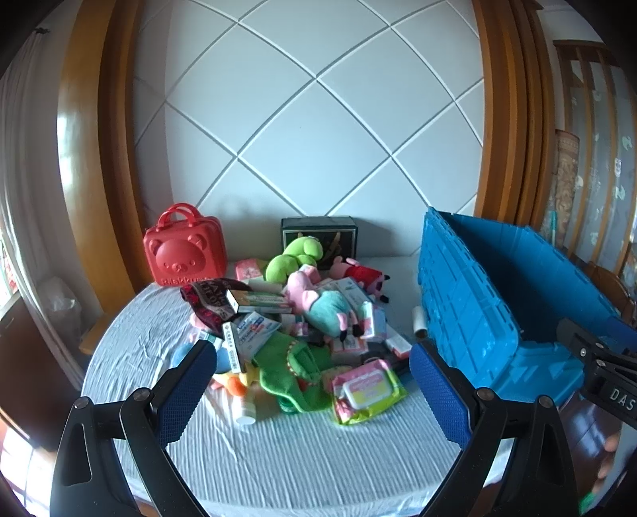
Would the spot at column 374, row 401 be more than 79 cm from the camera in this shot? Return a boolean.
False
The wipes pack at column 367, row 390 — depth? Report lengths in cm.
~43.8 cm.
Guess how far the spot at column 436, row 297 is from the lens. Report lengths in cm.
~49.7 cm.
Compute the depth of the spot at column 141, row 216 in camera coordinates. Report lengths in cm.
~80.8 cm.
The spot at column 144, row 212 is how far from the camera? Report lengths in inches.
~33.3 in.
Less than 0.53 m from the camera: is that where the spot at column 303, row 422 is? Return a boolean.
True
